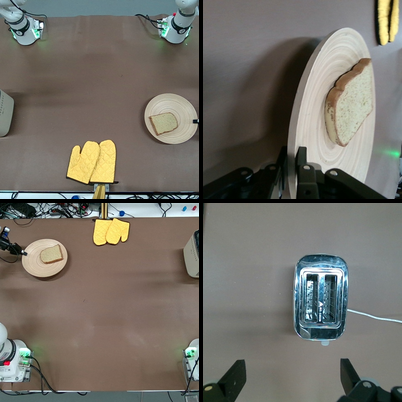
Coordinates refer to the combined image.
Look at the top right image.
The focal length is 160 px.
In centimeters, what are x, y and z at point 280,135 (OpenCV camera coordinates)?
(-2.8, 4.6, 20.4)

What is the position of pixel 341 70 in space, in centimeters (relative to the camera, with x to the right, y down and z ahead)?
(5.8, -4.3, 24.2)

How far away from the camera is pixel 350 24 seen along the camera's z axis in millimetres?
348

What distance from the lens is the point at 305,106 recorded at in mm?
162

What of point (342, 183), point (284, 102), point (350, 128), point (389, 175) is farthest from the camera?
point (389, 175)

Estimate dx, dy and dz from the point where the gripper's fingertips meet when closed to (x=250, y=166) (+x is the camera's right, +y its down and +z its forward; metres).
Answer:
(-0.046, 0.008, 0.008)

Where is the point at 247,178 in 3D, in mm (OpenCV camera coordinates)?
(-36, 53, 106)

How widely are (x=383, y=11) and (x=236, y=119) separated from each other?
20.65 inches

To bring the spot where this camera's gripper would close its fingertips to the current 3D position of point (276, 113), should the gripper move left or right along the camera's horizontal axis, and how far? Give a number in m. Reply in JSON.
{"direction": "left", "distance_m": 0.022}

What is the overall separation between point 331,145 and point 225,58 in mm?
192

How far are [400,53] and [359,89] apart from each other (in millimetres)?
736

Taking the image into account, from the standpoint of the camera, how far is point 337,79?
24.2 cm

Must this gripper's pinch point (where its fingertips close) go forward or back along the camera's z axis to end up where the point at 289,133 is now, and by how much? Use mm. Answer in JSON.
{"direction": "back", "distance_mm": 24}

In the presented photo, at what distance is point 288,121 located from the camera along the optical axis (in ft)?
0.70

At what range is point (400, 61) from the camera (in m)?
0.85

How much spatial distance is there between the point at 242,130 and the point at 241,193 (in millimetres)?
68

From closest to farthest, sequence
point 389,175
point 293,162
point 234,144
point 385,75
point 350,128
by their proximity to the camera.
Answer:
1. point 293,162
2. point 234,144
3. point 350,128
4. point 385,75
5. point 389,175

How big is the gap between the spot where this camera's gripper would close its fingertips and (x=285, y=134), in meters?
0.05

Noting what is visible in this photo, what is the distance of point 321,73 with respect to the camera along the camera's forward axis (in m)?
0.19

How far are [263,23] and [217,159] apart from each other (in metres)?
0.14

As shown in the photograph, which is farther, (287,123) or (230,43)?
(287,123)

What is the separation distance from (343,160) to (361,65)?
16.9 cm

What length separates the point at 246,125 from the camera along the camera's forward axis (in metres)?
0.17

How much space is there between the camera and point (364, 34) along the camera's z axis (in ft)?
1.35

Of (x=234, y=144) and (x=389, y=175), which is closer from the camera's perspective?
(x=234, y=144)

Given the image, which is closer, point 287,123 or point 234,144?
point 234,144

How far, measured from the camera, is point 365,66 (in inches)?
10.70
